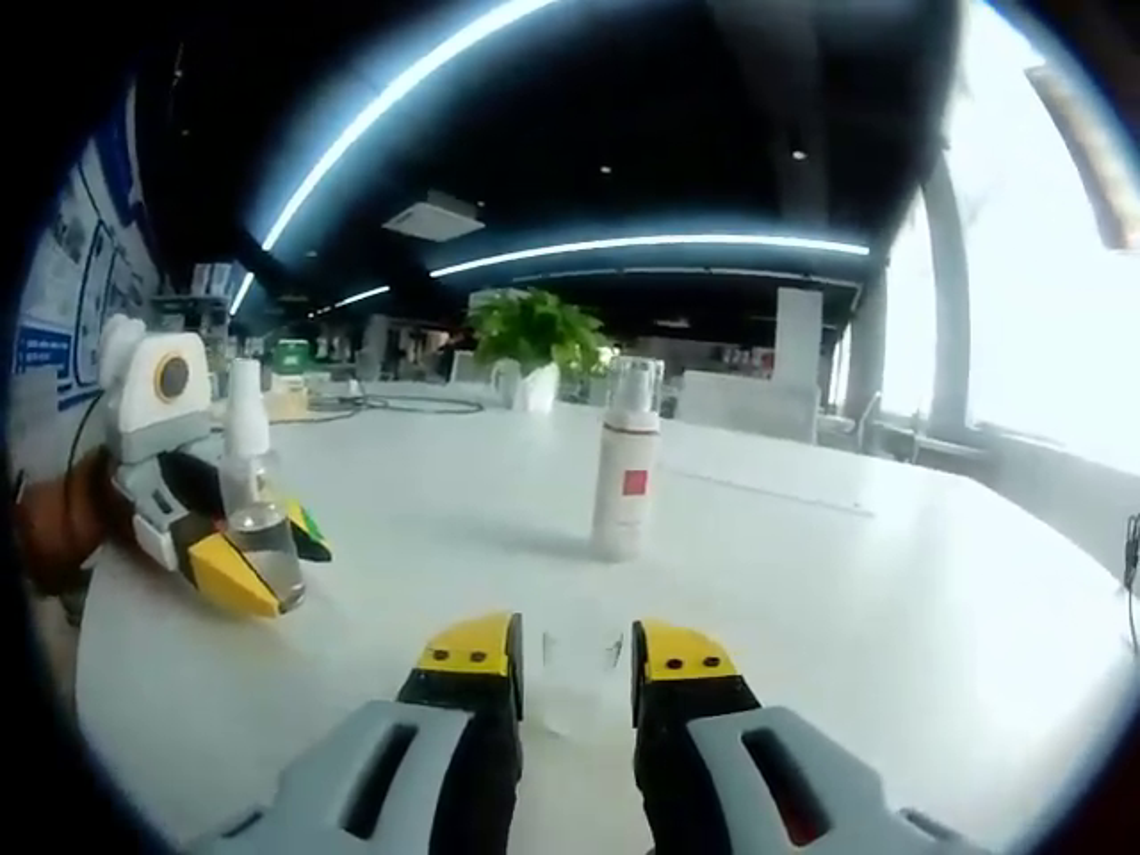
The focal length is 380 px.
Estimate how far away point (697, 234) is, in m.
3.324
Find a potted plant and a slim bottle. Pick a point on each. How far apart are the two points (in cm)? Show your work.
Potted plant: at (537, 337), depth: about 84.0 cm
Slim bottle: at (631, 426), depth: about 21.1 cm
Offset in the image plane: about 26.5 cm
Depth offset = 84.0 - 21.1 = 62.9 cm
Total distance = sqrt(offset in the image plane^2 + depth offset^2) = sqrt(26.5^2 + 62.9^2) = 68.3 cm
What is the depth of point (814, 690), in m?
0.110
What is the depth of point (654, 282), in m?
4.659
